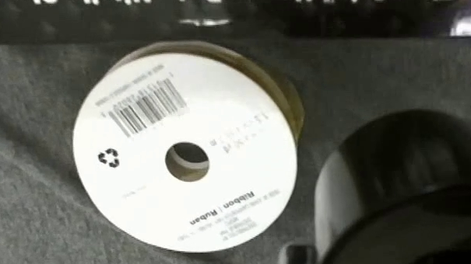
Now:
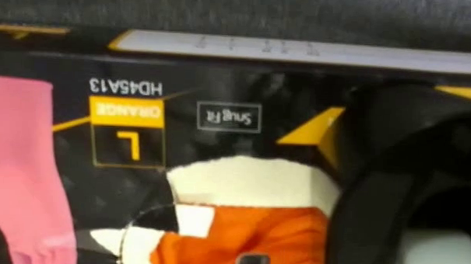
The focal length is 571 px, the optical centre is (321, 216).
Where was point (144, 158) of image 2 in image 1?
out of view
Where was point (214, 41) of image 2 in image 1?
out of view
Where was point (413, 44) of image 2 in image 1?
out of view
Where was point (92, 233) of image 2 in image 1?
out of view
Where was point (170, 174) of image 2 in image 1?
out of view
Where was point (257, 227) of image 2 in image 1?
out of view
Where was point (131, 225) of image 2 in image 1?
out of view
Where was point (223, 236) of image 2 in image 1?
out of view
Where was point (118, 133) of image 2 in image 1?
out of view
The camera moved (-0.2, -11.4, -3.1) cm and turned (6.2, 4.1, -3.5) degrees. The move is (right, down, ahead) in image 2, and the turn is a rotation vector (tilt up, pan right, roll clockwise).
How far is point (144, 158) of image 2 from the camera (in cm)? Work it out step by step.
Match in image 1: out of view, so can't triangulate
Depth by eye ≈ 18.5 cm
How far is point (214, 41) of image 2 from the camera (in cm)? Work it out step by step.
Match in image 1: out of view, so can't triangulate
Depth by eye ≈ 20.7 cm
